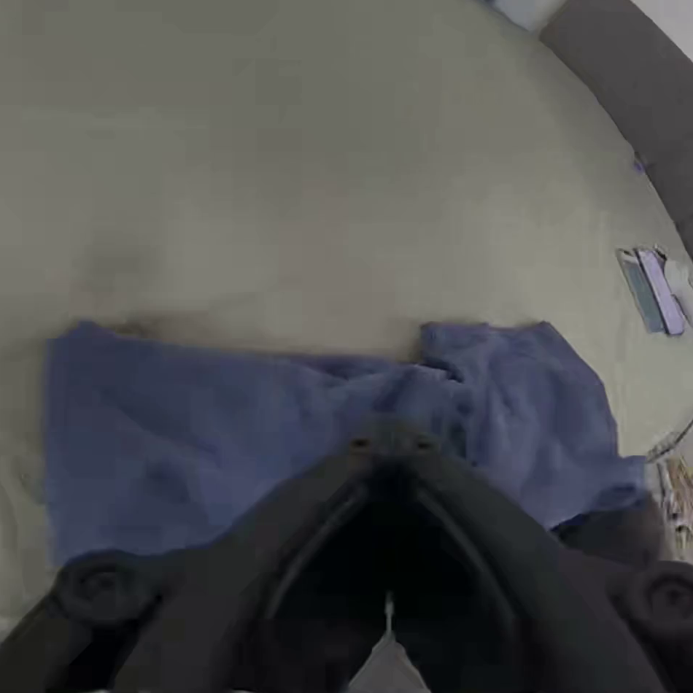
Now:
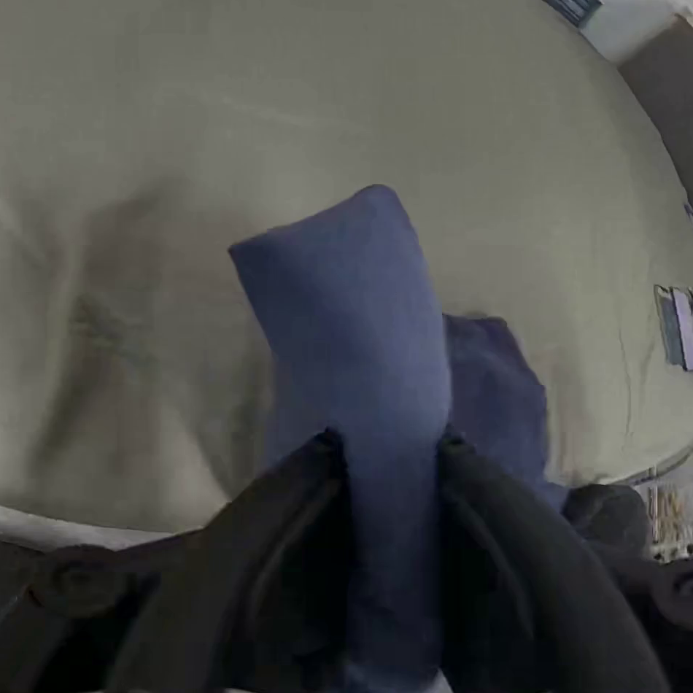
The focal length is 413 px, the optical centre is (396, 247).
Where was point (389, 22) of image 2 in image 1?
[263, 16]
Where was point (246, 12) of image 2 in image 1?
[92, 31]
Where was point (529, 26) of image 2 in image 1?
[439, 9]
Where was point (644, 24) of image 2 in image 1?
out of view
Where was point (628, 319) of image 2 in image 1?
[594, 294]
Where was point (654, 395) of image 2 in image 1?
[641, 371]
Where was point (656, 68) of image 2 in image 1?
[578, 29]
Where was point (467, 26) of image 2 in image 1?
[359, 10]
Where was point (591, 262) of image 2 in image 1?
[539, 238]
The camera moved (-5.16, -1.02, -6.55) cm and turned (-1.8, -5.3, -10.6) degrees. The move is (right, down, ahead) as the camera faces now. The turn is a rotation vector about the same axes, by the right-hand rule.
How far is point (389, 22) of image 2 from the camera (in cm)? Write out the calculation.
Same point in image 1: (263, 16)
Lens distortion: too large to triangulate
Depth by eye ~ 46.7 cm
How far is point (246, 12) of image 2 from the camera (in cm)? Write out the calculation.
Same point in image 1: (92, 31)
Lens distortion: too large to triangulate
Depth by eye ~ 33.7 cm
